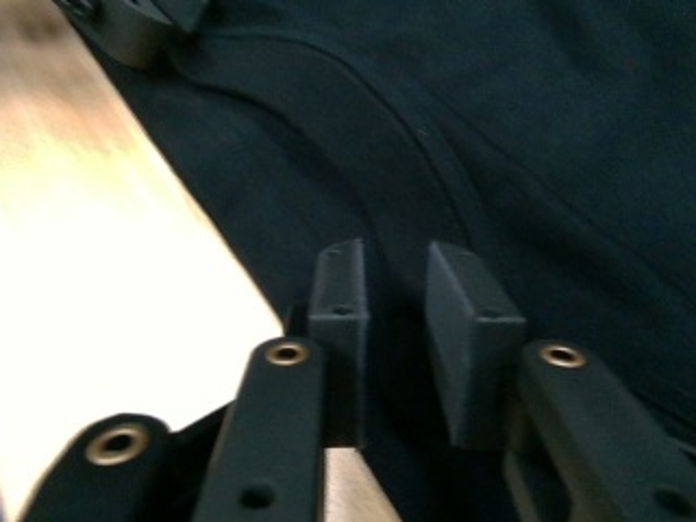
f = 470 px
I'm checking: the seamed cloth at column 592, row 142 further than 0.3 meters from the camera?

nope

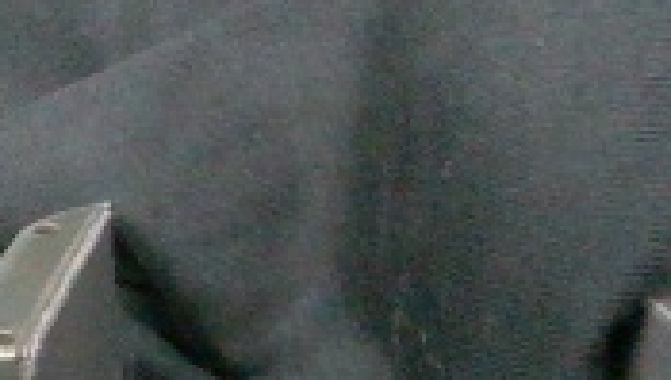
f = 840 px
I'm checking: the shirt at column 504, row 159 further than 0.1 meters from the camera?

nope

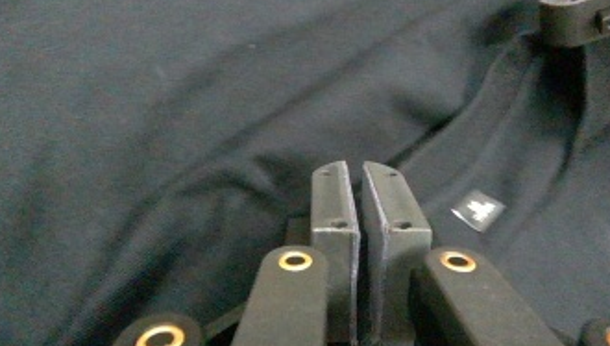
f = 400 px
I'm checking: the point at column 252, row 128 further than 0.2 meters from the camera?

nope

